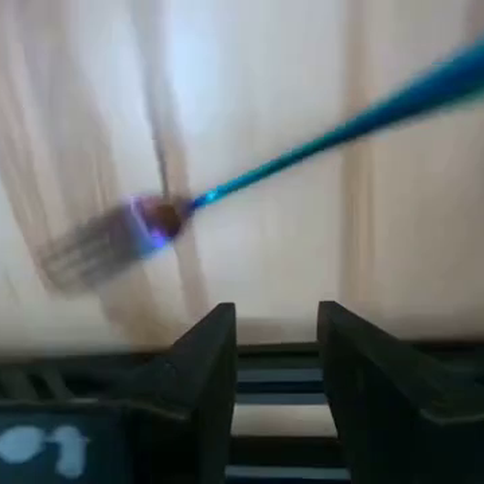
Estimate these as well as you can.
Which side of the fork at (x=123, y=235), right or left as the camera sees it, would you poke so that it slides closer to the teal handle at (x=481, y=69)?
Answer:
Left.
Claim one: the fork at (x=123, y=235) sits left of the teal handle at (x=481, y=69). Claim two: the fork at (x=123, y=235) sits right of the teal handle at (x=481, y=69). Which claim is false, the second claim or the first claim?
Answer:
The second claim.
